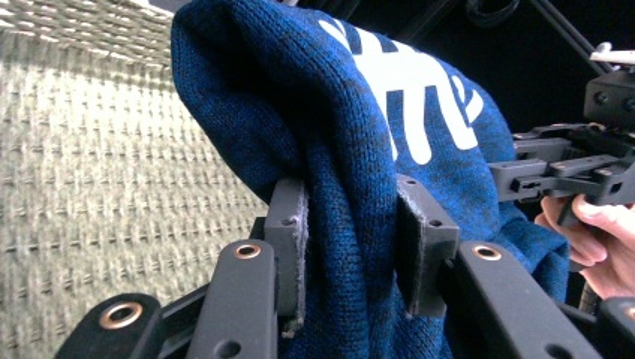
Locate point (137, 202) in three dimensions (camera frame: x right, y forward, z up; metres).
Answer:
(-0.144, 0.258, -0.018)

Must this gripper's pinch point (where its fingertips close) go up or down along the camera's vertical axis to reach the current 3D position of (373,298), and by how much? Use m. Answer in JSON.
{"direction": "down", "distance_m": 0.025}

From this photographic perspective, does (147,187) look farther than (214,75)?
Yes

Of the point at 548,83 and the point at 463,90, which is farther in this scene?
the point at 548,83

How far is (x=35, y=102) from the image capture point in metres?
0.250

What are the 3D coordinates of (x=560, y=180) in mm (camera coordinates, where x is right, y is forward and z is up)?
(147, 195, 0)

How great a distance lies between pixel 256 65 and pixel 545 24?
5.215 ft

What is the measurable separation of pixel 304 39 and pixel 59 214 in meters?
0.232

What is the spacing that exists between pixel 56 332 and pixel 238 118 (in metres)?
0.194

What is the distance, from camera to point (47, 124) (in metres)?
0.247

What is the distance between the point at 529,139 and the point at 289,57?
236 millimetres

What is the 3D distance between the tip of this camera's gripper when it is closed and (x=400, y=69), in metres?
0.083

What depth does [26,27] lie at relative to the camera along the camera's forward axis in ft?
0.881

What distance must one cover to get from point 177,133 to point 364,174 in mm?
279

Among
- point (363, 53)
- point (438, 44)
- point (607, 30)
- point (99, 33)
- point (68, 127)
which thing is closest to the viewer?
point (363, 53)

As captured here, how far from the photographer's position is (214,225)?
0.954 feet

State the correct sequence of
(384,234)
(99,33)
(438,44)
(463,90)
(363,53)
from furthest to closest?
1. (438,44)
2. (99,33)
3. (463,90)
4. (363,53)
5. (384,234)

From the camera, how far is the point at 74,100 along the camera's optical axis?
27.0cm

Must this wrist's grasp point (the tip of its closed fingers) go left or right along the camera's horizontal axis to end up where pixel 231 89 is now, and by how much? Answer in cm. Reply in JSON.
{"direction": "left", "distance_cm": 3.6}

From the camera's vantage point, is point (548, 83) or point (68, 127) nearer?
point (68, 127)

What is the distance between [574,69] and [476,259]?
1.500 m

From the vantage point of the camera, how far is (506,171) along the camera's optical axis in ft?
0.625

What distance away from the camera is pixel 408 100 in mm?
157

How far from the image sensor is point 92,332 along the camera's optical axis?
0.171 feet

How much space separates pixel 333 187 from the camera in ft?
0.293

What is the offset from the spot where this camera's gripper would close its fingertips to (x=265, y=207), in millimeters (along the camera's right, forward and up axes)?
(-63, 223, -21)

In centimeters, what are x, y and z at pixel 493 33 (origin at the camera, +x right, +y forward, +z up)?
(76.2, 140.0, 63.5)
